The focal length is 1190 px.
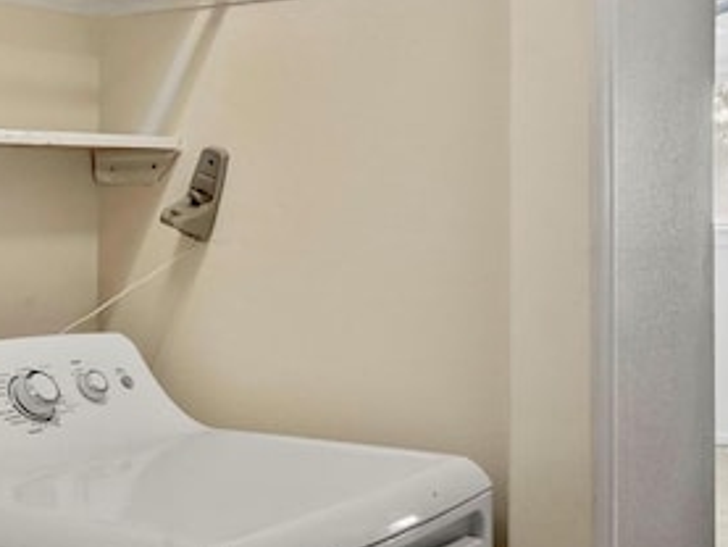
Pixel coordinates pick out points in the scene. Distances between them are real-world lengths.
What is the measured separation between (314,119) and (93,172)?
48cm

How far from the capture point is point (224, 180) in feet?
6.67

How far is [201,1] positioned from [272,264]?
0.48 m

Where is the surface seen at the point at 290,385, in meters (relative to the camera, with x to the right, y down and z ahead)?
(-0.12, 0.19, 1.98)

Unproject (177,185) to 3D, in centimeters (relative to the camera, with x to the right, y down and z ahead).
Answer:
(-33, -16, 209)

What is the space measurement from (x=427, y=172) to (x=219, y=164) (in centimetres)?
39

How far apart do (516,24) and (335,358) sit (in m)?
0.60

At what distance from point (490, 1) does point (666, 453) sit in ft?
2.42

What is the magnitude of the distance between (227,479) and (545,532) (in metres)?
0.45

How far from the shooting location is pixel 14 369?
171cm

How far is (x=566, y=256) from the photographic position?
64.5 inches

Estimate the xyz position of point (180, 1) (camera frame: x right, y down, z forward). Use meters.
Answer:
(-0.32, -0.48, 2.08)

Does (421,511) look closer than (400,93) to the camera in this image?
Yes

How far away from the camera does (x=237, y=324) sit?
2.03m

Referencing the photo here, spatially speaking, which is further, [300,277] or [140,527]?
[300,277]

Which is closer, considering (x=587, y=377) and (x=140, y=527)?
(x=140, y=527)

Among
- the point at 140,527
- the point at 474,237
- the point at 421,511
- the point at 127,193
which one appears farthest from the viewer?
the point at 127,193

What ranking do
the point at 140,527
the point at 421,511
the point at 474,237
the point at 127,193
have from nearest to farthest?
the point at 140,527 < the point at 421,511 < the point at 474,237 < the point at 127,193

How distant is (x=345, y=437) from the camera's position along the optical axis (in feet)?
6.34

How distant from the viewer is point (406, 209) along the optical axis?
1.87 m

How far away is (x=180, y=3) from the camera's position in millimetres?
2079

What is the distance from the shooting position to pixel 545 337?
1.66 metres

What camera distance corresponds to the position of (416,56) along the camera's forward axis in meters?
1.86
